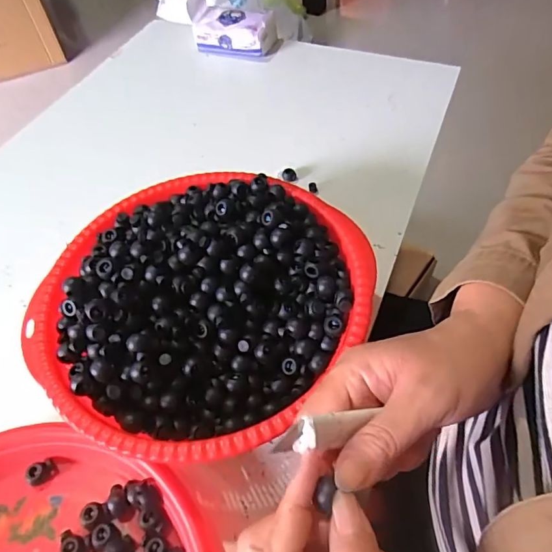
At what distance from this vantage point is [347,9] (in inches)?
77.19

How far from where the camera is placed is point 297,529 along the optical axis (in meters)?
0.196

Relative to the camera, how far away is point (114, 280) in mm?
329

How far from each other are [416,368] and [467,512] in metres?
0.140

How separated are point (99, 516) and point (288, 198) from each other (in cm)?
26.8

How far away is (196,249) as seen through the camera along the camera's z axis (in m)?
0.338

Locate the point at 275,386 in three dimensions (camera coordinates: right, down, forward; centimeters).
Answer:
(0.0, 7.7, 33.1)

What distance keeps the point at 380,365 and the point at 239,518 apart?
172 millimetres

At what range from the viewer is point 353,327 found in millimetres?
307

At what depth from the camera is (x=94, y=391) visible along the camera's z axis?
1.001 feet

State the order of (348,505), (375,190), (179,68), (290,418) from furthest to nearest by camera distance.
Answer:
(179,68), (375,190), (290,418), (348,505)

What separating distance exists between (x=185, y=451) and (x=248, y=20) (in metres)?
0.597

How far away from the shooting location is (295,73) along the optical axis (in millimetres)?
674

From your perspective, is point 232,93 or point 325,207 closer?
point 325,207

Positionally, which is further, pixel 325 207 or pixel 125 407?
pixel 325 207

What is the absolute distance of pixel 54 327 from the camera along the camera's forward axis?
1.088ft

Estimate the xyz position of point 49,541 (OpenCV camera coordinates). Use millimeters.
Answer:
(-153, 179, 329)

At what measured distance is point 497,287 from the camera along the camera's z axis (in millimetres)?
265

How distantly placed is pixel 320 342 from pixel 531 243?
0.154m

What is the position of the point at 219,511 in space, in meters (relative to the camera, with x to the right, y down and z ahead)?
(-0.039, 0.163, 0.333)

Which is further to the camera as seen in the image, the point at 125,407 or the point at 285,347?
the point at 285,347

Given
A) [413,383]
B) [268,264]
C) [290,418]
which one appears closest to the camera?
[413,383]

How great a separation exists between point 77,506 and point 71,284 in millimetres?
155
